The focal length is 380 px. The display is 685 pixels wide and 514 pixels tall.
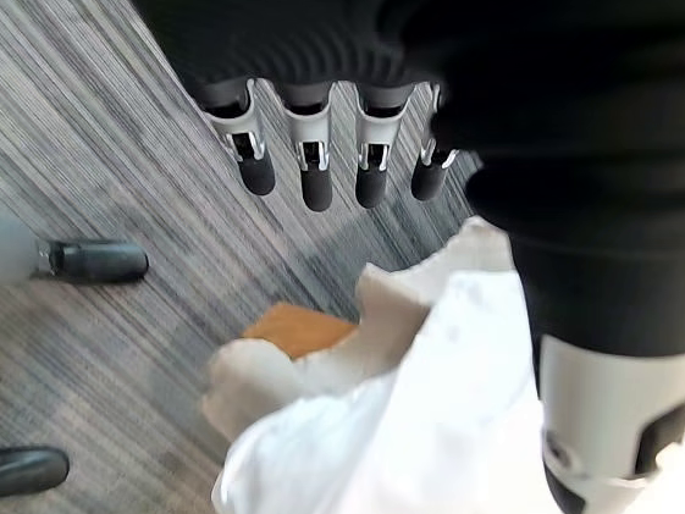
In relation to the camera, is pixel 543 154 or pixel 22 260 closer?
pixel 543 154

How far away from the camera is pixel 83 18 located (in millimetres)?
517

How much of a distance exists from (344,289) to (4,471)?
563 mm

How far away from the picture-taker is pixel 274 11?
0.209 feet

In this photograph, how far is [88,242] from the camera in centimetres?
50.6

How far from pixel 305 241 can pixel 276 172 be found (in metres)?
0.13

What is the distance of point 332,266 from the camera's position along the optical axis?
2.389 ft

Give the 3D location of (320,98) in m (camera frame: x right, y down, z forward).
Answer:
(-0.007, -0.054, 0.131)

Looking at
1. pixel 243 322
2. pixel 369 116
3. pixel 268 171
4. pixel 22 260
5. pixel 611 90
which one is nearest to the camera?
pixel 611 90

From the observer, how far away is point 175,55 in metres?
0.08

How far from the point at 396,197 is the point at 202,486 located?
2.072 ft

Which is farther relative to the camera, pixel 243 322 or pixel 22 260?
pixel 243 322

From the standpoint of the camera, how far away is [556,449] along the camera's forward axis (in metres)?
0.08

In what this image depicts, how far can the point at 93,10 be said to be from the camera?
1.709 ft

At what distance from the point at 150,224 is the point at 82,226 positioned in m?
0.09

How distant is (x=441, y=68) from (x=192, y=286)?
1.985 feet

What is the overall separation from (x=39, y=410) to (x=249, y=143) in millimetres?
593

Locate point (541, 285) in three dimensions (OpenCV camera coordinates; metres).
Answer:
(0.033, 0.005, 0.064)

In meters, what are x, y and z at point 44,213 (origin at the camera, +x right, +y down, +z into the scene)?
(-0.399, -0.059, 0.514)

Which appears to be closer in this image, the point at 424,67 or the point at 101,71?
the point at 424,67

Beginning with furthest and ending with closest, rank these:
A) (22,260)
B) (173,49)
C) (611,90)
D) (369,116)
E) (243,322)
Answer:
(243,322) → (22,260) → (369,116) → (173,49) → (611,90)

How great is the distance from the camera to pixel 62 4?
506 mm

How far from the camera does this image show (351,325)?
46.4cm
